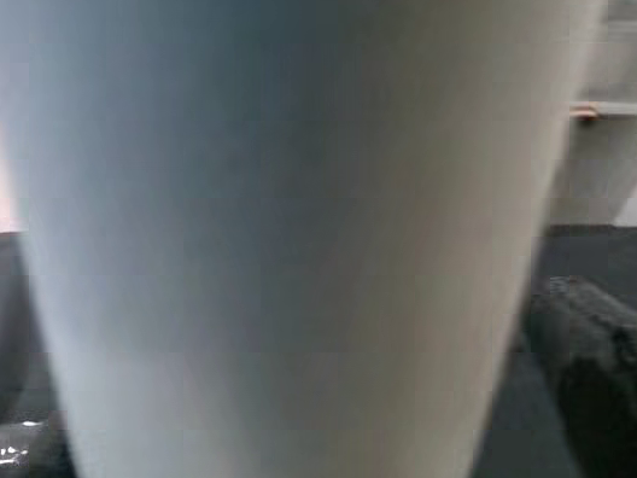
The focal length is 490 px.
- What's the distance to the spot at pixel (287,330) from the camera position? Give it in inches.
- 1.9 inches
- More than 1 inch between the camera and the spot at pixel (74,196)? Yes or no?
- yes
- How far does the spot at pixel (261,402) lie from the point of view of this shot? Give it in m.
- 0.052 metres
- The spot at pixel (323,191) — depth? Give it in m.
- 0.043 metres
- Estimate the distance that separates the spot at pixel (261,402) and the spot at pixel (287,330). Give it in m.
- 0.009 metres
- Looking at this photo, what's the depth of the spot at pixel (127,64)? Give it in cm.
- 5.3 centimetres
